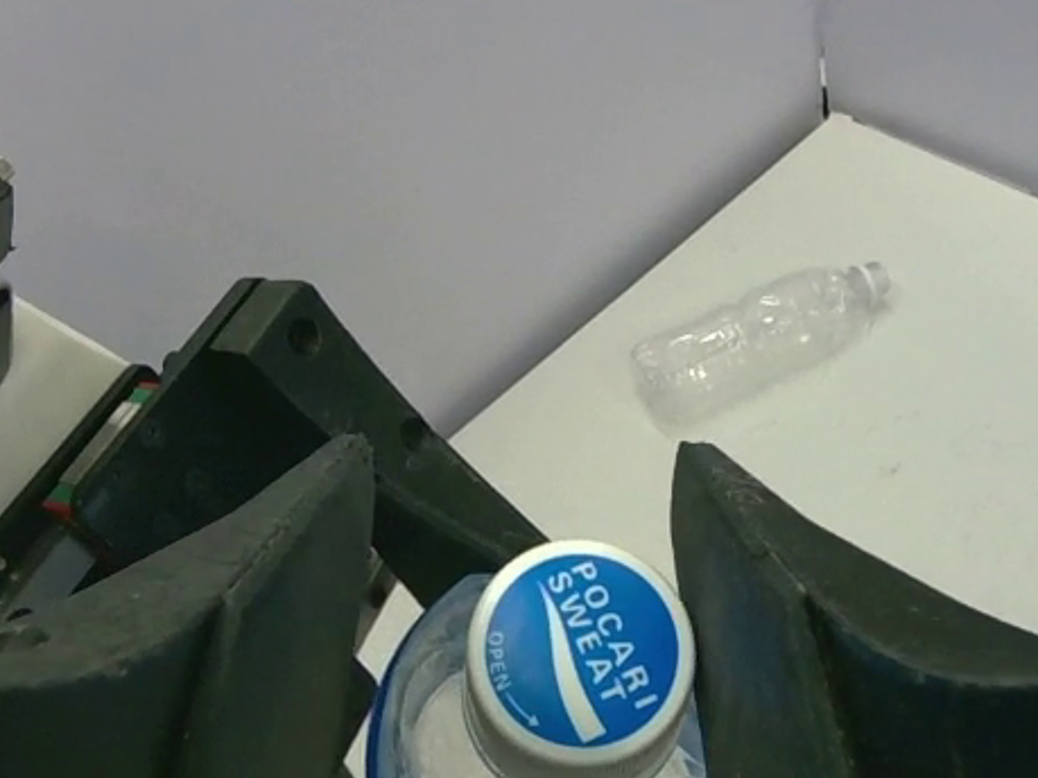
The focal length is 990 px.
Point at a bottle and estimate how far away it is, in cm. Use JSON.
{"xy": [794, 320], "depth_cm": 80.9}
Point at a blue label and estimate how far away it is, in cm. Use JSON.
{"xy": [582, 629], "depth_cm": 12.3}
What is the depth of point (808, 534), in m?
0.102
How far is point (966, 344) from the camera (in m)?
0.749
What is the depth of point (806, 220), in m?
0.879
